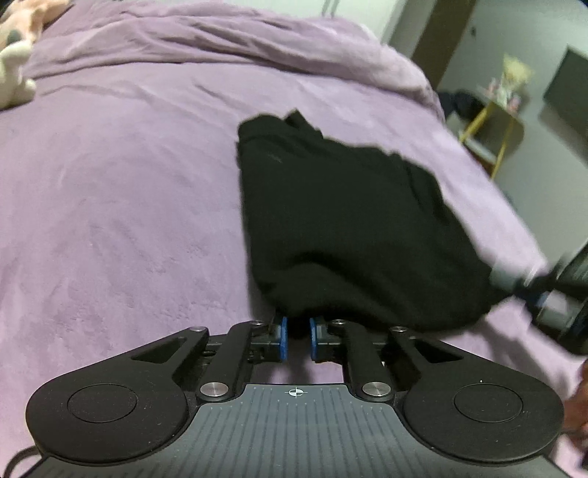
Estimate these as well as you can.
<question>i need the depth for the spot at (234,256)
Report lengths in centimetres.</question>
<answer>Maybe 19.7 centimetres.</answer>
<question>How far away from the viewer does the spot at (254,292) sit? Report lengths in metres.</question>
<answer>It's about 0.179 metres away.</answer>
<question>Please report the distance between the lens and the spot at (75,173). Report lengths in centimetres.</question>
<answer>Close to 21.3 centimetres.</answer>
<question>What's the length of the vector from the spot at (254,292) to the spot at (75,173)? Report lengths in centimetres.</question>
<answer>About 23.2 centimetres.</answer>
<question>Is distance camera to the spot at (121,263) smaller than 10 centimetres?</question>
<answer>nope</answer>
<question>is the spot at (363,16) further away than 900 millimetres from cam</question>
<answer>yep</answer>
